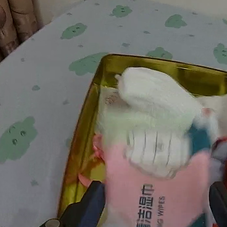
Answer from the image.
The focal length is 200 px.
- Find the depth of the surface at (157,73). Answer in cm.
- Around 18.7 cm.
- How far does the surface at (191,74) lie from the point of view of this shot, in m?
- Around 0.224 m.
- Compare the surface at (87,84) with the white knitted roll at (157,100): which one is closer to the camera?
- The white knitted roll at (157,100) is in front.
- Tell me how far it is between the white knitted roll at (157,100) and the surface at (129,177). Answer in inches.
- roughly 2.8 in
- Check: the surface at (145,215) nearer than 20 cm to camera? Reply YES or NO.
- YES
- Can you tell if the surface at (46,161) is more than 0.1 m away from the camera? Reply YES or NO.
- YES
